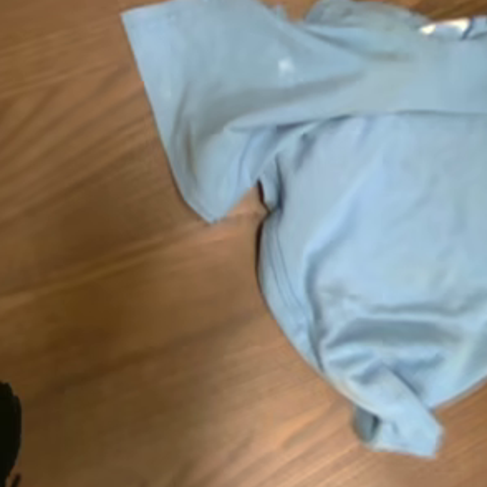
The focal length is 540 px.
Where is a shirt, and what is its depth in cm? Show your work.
Pixel: (459, 237)
Opposite edges: (460, 395), (465, 19)
Size in the image = √((465 − 460)² + (395 − 19)²) = 376 px
True size ≈ 28.9 cm
Distance = focal length × true size / size in the image = 540 × 28.9 / 376 = 41.5 cm
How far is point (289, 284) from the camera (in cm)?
39.9
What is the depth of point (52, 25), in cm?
36.6
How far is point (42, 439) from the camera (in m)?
0.38
